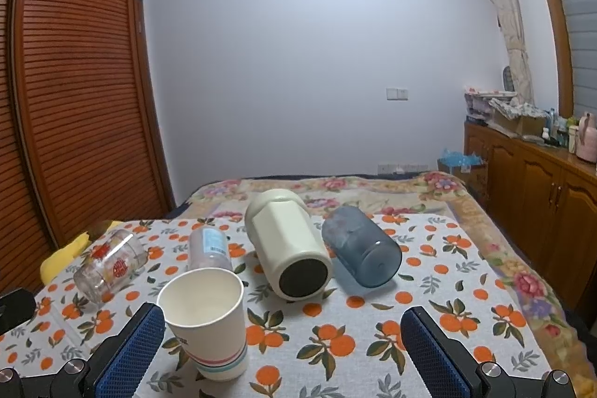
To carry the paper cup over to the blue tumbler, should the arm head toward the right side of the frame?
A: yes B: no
A

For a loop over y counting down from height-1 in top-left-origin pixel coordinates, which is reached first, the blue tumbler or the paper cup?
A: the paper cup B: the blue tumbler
A

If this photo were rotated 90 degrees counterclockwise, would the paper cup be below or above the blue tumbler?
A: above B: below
B

